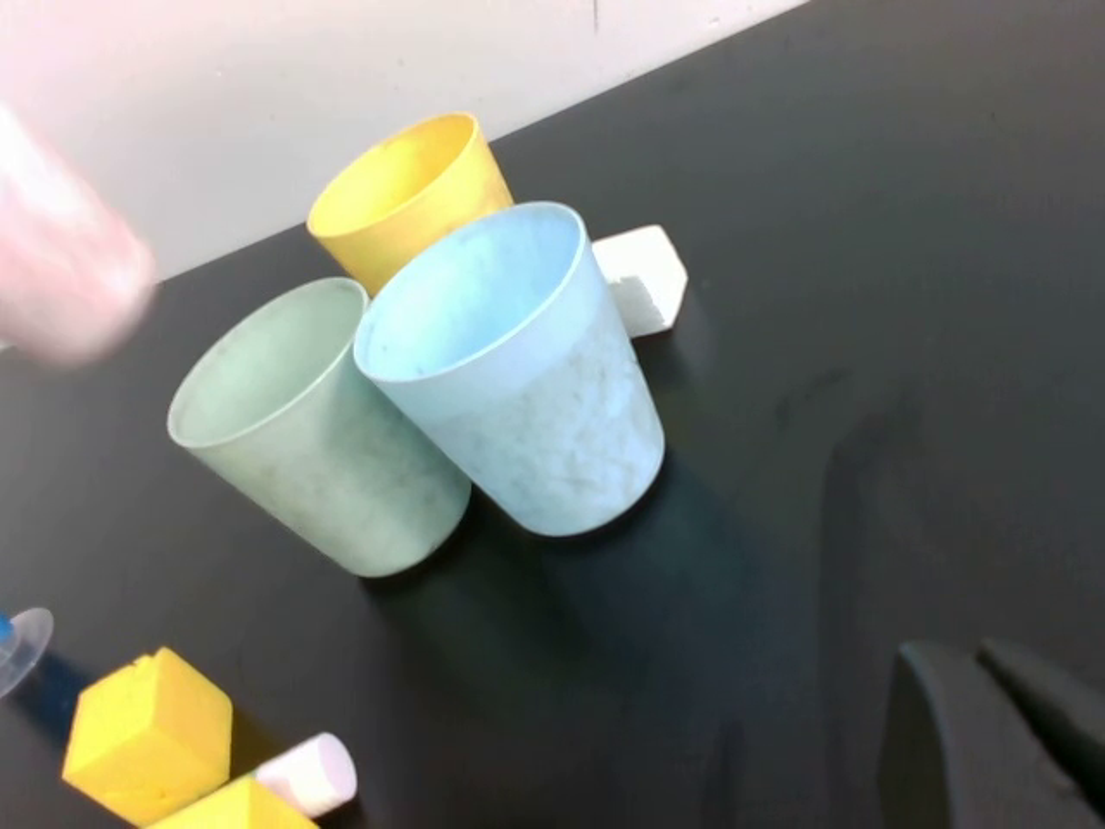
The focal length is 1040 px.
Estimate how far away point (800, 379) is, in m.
0.32
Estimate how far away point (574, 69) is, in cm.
58.5
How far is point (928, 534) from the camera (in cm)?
25.6
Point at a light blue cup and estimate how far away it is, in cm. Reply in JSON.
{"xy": [539, 398], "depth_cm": 27.2}
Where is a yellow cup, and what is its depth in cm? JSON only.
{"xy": [432, 194], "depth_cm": 37.4}
